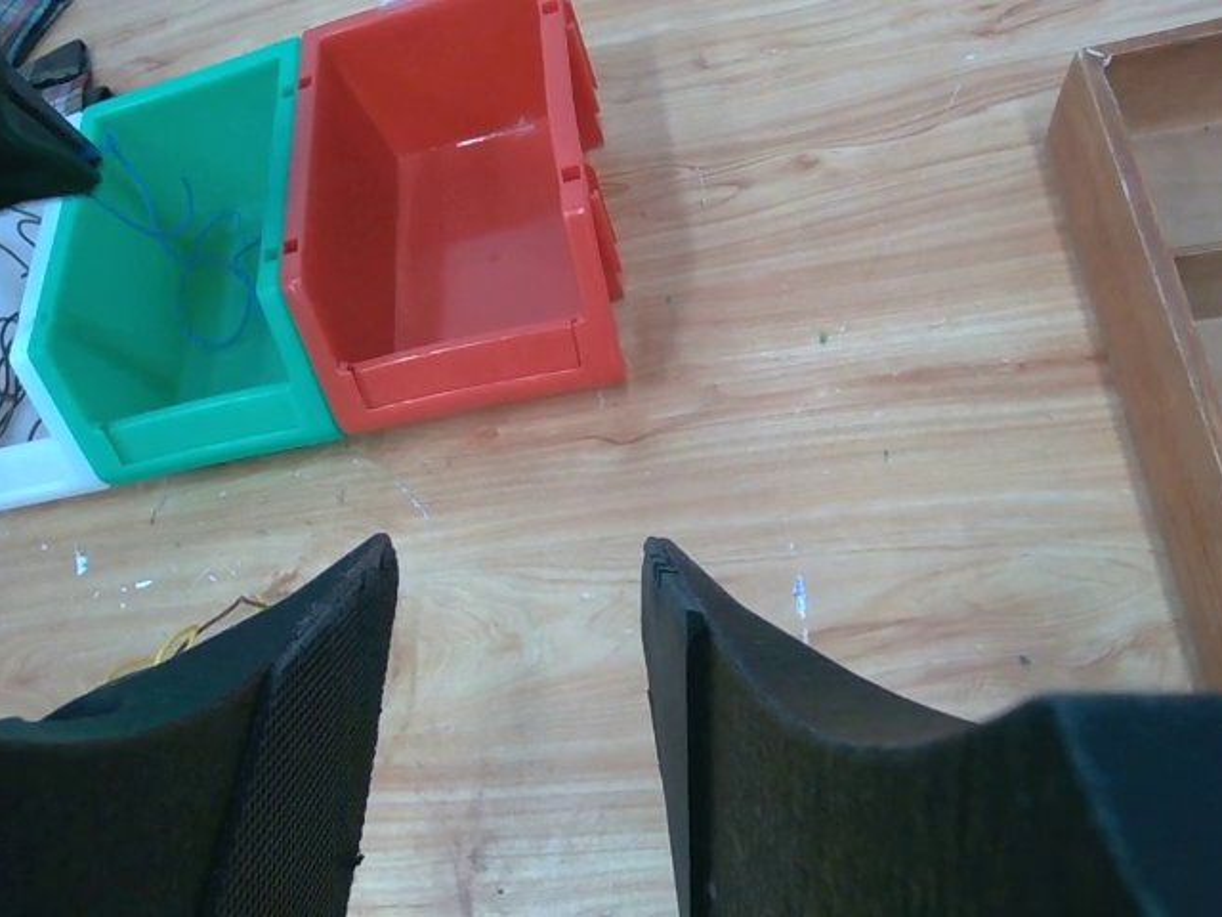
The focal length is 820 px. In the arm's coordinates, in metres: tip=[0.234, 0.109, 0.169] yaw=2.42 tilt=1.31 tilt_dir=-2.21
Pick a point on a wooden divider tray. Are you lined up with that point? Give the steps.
Wooden divider tray: pixel (1211, 125)
Going straight down, the gripper lands at: (675, 692)
Offset right in the picture ≈ 0.217 m
Offset up in the picture ≈ 0.196 m
Picture right, in the arm's axes = (cos(yaw), sin(yaw)) = (cos(2.42), sin(2.42)) = (-0.751, 0.661)
Picture up, in the arm's axes = (-sin(yaw), cos(yaw)) = (-0.661, -0.751)
Move = offset right × picture right + offset up × picture up = 0.217 × (-0.751, 0.661) + 0.196 × (-0.661, -0.751) = (-0.293, -0.004) m
Goal = tip + move = (0.234, 0.109) + (-0.293, -0.004) = (-0.059, 0.105) m
Length of the move = √((-0.293)² + (-0.004)²) = 0.293 m
Lined up (within 0.02 m)? 0.293 ≥ 0.02, so no
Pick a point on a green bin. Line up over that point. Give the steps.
Green bin: pixel (220, 405)
Going straight down, the gripper lands at: (675, 692)
Offset right in the picture ≈ -0.175 m
Offset up in the picture ≈ 0.116 m
Picture right, in the arm's axes = (cos(yaw), sin(yaw)) = (cos(2.42), sin(2.42)) = (-0.751, 0.661)
Picture up, in the arm's axes = (-sin(yaw), cos(yaw)) = (-0.661, -0.751)
Move = offset right × picture right + offset up × picture up = -0.175 × (-0.751, 0.661) + 0.116 × (-0.661, -0.751) = (0.055, -0.203) m
Goal = tip + move = (0.234, 0.109) + (0.055, -0.203) = (0.289, -0.094) m
Length of the move = √(0.055² + (-0.203)²) = 0.210 m
Lined up to begin with (within 0.02 m)? 0.210 ≥ 0.02, so no
